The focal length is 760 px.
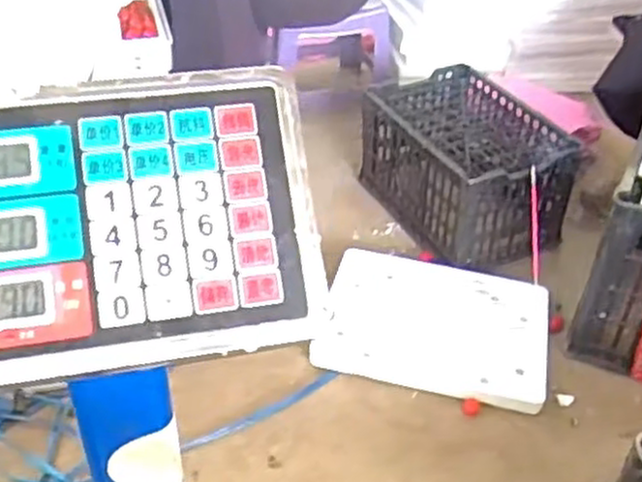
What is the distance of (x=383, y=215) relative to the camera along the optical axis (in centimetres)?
145.6

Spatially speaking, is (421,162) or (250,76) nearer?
(250,76)

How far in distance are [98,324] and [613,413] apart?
0.917 m

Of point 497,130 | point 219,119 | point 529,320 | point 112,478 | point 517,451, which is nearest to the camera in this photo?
point 219,119

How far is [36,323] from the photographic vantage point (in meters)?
0.368

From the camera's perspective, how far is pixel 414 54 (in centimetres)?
166.0

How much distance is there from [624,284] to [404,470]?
15.70 inches

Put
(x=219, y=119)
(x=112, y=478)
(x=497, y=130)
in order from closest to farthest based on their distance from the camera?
(x=219, y=119)
(x=112, y=478)
(x=497, y=130)

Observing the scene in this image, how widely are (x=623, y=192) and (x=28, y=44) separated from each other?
0.822 m

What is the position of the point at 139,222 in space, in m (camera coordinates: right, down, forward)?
(-0.091, -0.010, 0.383)

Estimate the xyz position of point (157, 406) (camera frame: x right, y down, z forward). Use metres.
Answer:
(-0.103, 0.104, 0.476)

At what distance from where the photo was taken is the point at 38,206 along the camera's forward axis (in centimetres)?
37.6

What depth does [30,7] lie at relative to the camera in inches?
41.80

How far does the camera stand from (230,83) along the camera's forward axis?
1.327 feet

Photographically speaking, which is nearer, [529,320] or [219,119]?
[219,119]

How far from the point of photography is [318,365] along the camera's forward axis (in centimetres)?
114.4

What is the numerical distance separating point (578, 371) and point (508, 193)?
0.979ft

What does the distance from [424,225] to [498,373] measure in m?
0.325

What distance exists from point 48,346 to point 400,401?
797 millimetres

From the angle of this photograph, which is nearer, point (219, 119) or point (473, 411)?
point (219, 119)

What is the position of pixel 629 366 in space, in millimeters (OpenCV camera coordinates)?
(451, 183, 1118)

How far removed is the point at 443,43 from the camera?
1.658 m

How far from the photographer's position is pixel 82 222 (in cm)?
37.8
